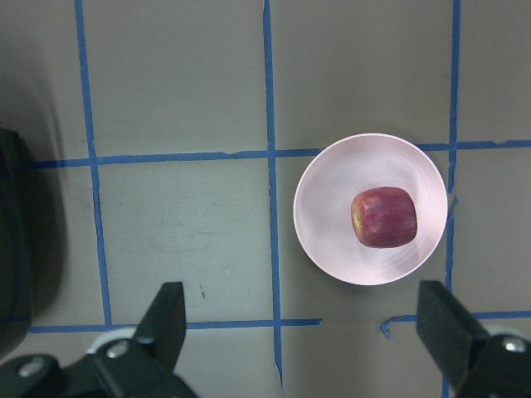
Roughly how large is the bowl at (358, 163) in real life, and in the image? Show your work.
True size ≈ 19.5 cm
Edge pixels: (293, 209), (446, 209)
Apparent size = 446 - 293 = 153 px
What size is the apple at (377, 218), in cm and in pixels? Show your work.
True size ≈ 7.3 cm
Edge pixels: (353, 222), (415, 212)
Apparent size = sqrt((415 - 353)^2 + (222 - 212)^2) = 63 px
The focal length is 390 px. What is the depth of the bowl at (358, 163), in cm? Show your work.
Distance = focal length * true size / apparent size = 390 * 19.5 / 153 = 49.7 cm
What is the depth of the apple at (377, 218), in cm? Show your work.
Distance = focal length * true size / apparent size = 390 * 7.3 / 63 = 45.2 cm
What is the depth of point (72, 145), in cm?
51.1
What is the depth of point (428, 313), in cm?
13.5
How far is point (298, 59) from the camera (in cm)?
49.5
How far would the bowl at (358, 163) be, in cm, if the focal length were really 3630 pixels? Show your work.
Distance = focal length * true size / apparent size = 3630 * 19.5 / 153 = 462.6 cm
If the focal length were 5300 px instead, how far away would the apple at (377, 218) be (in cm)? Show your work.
Distance = focal length * true size / apparent size = 5300 * 7.3 / 63 = 614.1 cm
